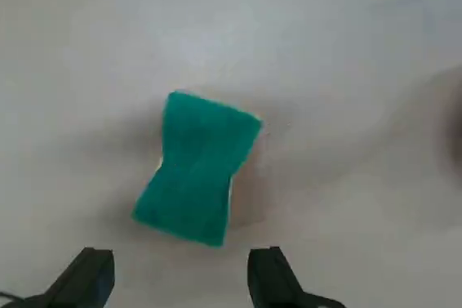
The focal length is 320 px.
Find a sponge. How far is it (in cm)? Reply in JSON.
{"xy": [209, 136], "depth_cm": 23.0}
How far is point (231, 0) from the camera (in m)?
0.23
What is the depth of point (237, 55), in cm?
24.1
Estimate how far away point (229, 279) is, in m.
0.28
